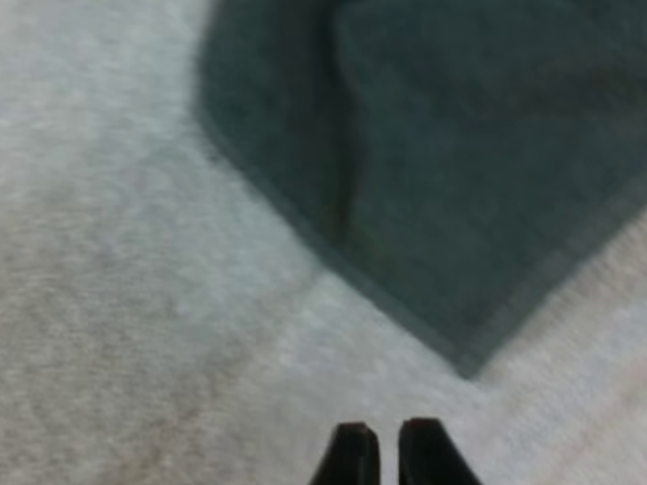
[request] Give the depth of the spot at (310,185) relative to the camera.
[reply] about 0.325 m
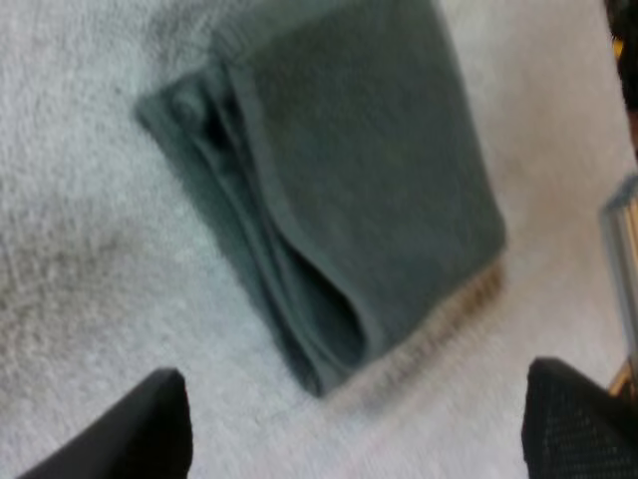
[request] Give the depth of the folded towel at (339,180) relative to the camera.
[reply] about 0.233 m
